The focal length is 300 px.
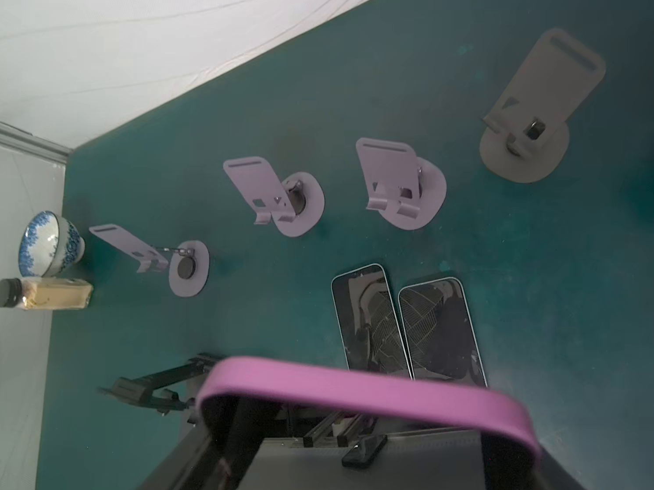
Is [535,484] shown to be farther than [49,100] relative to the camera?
No

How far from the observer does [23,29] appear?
470 millimetres

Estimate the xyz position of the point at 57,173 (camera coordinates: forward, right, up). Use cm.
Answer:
(73.7, -60.2, 15.4)

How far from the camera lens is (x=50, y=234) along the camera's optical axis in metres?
0.635

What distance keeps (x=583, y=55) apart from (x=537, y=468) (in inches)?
10.16

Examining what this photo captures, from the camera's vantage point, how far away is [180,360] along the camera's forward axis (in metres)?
0.478

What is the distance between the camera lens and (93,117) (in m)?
0.650

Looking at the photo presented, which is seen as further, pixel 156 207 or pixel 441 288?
pixel 156 207

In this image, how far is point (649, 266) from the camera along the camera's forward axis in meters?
0.237

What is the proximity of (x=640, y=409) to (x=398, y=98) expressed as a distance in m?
0.388

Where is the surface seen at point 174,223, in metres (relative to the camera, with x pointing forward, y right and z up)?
(0.534, -0.253, 0.035)

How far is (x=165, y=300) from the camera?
515 mm

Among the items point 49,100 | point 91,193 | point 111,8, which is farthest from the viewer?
point 91,193

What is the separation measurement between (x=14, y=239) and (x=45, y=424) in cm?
33.4

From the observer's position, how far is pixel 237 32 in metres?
0.479

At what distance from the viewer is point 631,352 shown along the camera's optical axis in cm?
23.5

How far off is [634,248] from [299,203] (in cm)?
36.6

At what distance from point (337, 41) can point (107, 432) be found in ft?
2.232

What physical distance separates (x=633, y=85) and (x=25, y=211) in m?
1.014

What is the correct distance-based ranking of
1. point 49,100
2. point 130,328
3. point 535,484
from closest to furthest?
point 535,484
point 130,328
point 49,100

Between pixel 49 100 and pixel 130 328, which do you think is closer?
pixel 130 328

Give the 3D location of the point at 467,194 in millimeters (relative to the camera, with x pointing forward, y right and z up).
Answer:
(319, 161, 54)

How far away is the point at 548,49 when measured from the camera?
0.208 meters
